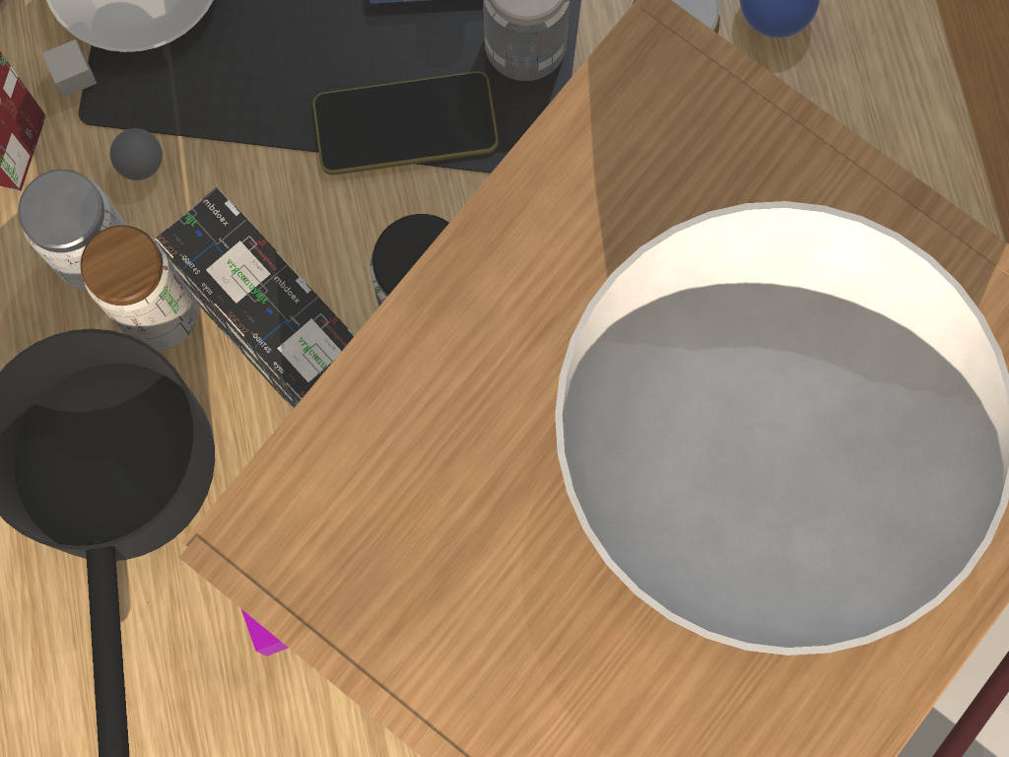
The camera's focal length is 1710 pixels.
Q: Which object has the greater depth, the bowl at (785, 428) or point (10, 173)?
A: Point (10, 173).
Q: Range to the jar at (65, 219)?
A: Roughly 1.30 meters.
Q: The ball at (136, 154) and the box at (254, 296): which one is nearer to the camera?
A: The box.
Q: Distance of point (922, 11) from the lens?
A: Roughly 1.47 meters.
